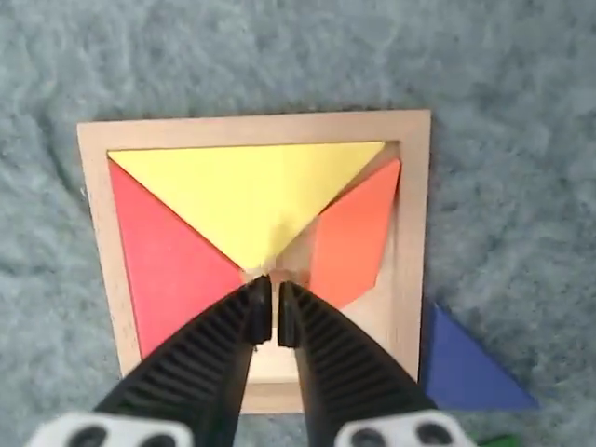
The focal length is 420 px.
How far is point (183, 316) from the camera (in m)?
0.166
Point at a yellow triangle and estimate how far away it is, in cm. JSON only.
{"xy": [247, 192], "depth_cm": 15.1}
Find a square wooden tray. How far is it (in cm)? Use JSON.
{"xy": [415, 234], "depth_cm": 15.7}
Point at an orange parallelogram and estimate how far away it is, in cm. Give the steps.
Position in the image: (350, 237)
Opposite edges: (314, 222), (386, 237)
Size in the image = sqrt((386 - 314)^2 + (237 - 222)^2) = 74 px
True size: about 2.7 cm
Depth = focal length * true size / size in the image = 420 * 2.7 / 74 = 15.3 cm
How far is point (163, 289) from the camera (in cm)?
16.3
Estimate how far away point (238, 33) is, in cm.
14.4
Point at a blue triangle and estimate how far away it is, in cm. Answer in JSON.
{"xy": [461, 367], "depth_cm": 17.0}
